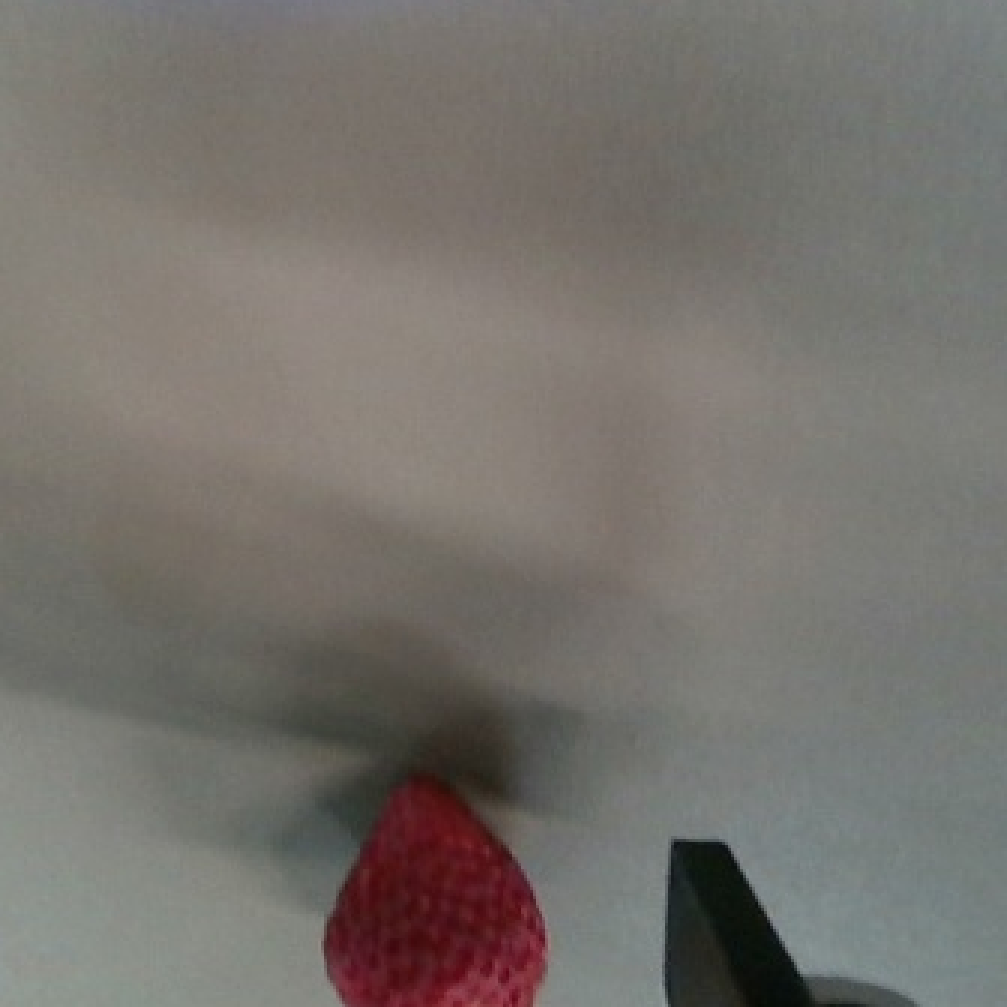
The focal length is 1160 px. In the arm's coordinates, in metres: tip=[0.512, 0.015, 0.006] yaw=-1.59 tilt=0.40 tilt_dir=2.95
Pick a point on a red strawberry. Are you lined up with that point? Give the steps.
Red strawberry: at (439, 933)
Spot straight below the gripper: (338, 864)
Gap right in the image ≈ 0.015 m
Gap up in the image ≈ -0.003 m
Image right, in the arm's axes = (cos(yaw), sin(yaw)) = (cos(-1.59), sin(-1.59)) = (-0.019, -1.000)
Image up, in the arm's axes = (-sin(yaw), cos(yaw)) = (1.000, -0.019)
Move = gap right × image right + gap up × image up = 0.015 × (-0.019, -1.000) + (-0.003) × (1.000, -0.019) = (-0.003, -0.015) m
Goal = tip + move = (0.512, 0.015) + (-0.003, -0.015) = (0.509, 0.000) m
Length of the move = √((-0.003)² + (-0.015)²) = 0.015 m
Lined up (within 0.02 m)? 0.015 < 0.02, so yes
